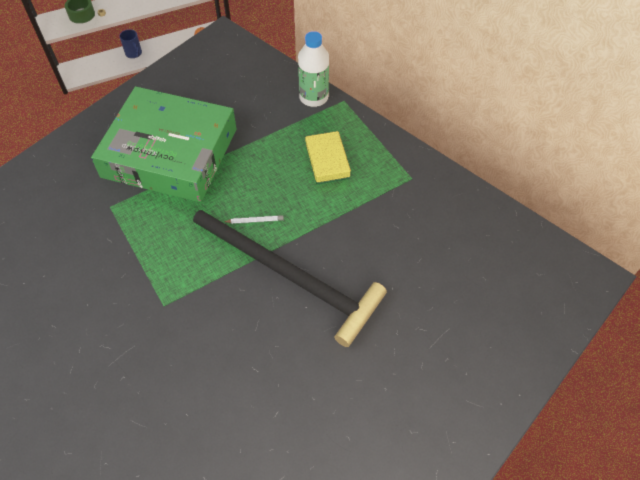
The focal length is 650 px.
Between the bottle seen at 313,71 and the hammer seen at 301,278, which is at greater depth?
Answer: bottle
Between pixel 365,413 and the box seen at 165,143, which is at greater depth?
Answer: box seen at 165,143
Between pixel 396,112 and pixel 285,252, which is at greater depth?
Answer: pixel 396,112
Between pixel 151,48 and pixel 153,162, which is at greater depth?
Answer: pixel 151,48
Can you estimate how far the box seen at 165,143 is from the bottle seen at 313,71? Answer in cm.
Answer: 29.7
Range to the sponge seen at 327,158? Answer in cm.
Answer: 115.2
